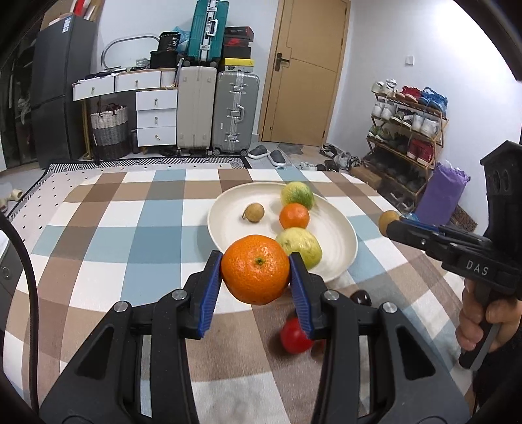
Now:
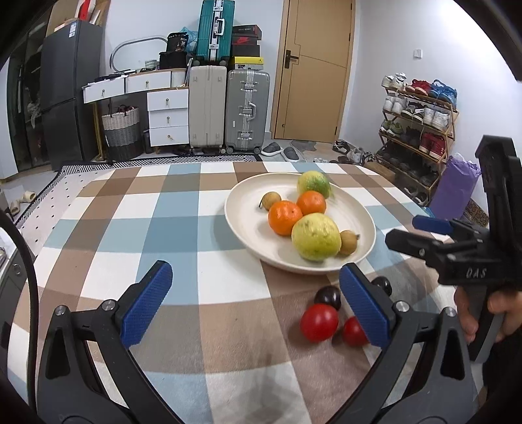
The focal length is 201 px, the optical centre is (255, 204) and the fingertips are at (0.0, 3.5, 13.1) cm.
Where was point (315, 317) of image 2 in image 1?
[294, 329]
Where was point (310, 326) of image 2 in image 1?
[289, 337]
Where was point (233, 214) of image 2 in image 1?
[216, 225]
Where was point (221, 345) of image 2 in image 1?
[205, 355]
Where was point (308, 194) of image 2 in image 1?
[291, 207]
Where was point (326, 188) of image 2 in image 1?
[309, 199]
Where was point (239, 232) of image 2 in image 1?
[221, 243]
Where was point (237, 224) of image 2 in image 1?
[219, 236]
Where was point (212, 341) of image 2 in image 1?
[197, 350]
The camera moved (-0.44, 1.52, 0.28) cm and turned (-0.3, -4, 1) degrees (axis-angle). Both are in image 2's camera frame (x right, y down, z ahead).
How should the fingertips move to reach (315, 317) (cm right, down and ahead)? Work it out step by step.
Match in image 1: (294, 329)
Lens distortion: too large to triangulate
Depth: about 14.3 cm
Right of the camera: about 5.0 cm
Down from the camera: about 9.4 cm
Offset = (right, down, depth) - fingertips = (5.0, 9.4, 14.3) - (0.0, 3.5, 13.1) = (5.0, 5.9, 1.2) cm
Would the fingertips close on that exact spot? no
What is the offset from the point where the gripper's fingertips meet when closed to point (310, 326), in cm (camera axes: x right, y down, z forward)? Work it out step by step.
Match in image 1: (289, 337)
Lens distortion: too large to triangulate
Depth: about 14.1 cm
Right of the camera: about 4.6 cm
Down from the camera: about 10.2 cm
Offset = (right, down, depth) - fingertips = (4.6, 10.2, 14.1) - (0.0, 3.5, 13.1) = (4.6, 6.7, 1.0) cm
Would the fingertips close on that exact spot? no
